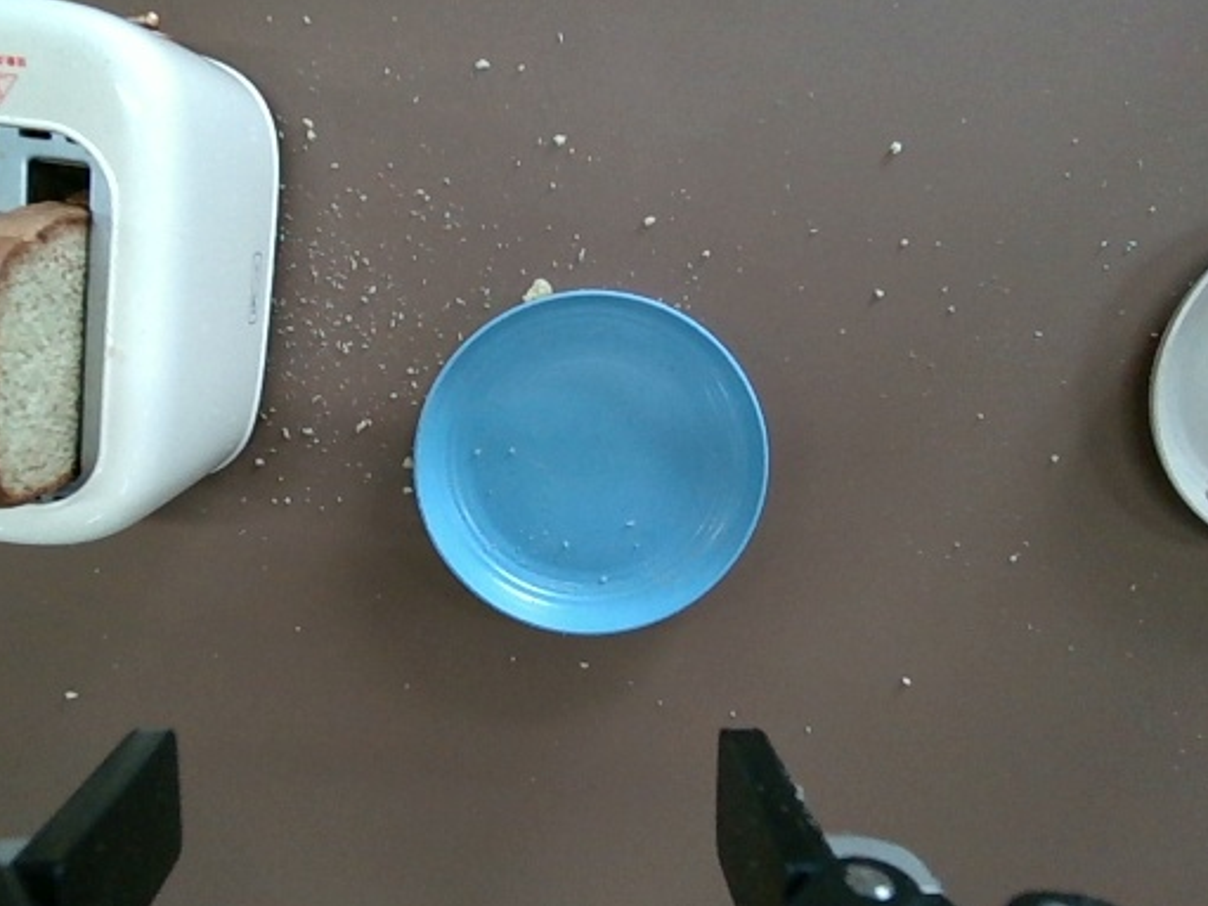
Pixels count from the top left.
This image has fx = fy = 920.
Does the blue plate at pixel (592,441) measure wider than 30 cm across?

no

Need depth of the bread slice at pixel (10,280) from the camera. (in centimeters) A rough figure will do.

About 31 cm from the camera.

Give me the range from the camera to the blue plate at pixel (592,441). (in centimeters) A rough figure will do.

53 cm from the camera.

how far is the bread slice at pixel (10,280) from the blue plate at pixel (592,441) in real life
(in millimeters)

Straight line: 315 mm.

